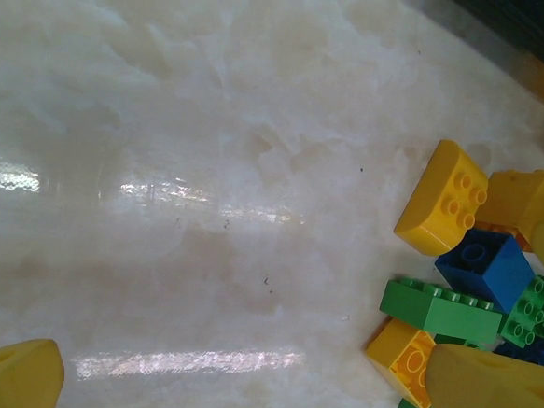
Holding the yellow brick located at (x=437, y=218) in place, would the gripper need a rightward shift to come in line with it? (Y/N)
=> Y
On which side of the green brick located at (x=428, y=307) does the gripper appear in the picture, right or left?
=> left
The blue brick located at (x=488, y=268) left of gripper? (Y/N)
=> N
